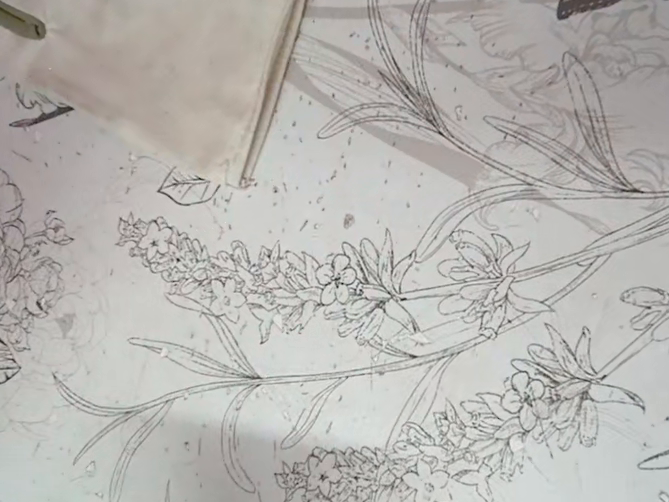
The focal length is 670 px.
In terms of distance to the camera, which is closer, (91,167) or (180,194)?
(180,194)

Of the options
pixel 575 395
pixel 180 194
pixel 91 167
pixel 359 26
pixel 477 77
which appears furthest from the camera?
pixel 91 167

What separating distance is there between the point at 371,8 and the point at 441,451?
195 millimetres

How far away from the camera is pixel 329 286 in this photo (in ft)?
1.058

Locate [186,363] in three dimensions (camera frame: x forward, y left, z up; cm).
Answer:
(35.5, 7.4, -5.4)

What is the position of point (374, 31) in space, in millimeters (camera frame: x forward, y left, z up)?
(322, -21, 97)

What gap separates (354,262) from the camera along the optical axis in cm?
31.7

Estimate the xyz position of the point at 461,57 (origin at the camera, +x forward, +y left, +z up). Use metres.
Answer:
(0.302, -0.059, 0.081)

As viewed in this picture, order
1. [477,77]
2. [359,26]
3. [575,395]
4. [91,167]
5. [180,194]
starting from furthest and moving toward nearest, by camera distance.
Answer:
[91,167] > [180,194] > [359,26] > [477,77] > [575,395]

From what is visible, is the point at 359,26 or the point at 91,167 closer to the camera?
the point at 359,26

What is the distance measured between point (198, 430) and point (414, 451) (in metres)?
0.115

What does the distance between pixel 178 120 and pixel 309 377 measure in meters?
0.143

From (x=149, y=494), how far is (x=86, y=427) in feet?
0.171

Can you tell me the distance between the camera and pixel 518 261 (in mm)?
283

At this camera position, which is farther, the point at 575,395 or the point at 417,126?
the point at 417,126

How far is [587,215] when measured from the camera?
0.893 feet

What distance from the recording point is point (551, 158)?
0.921 ft

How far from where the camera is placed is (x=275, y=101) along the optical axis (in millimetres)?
341

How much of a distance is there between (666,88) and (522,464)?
0.512 ft

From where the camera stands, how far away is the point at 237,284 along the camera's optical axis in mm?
345

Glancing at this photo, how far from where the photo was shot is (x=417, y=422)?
0.977 feet

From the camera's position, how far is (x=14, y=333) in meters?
0.410

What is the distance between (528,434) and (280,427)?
0.119m
